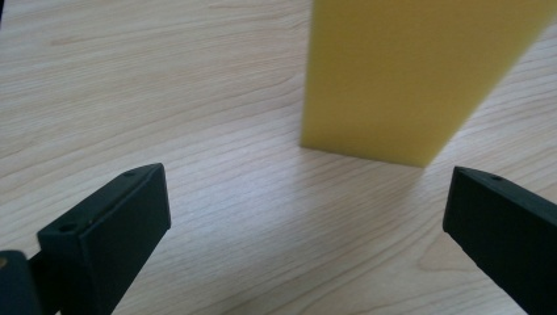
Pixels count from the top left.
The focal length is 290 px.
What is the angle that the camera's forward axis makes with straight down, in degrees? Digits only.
30
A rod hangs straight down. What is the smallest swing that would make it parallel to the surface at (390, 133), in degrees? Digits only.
1
